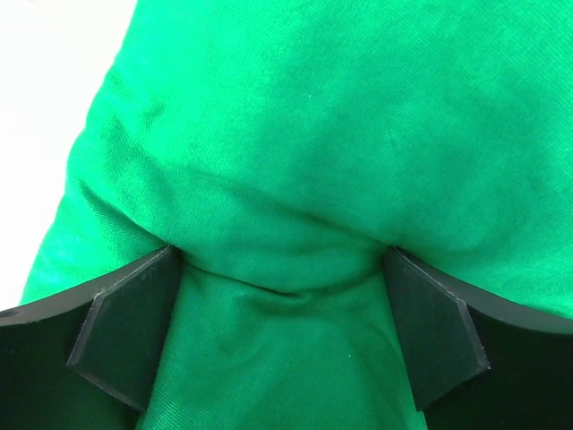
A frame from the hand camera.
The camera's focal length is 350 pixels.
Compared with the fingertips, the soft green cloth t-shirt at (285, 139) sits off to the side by 0.2cm to the right.
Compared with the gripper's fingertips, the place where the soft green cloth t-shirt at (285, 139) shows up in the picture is higher.
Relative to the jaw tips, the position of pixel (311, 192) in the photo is higher.
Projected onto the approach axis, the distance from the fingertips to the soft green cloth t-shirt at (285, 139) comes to 0.8cm.
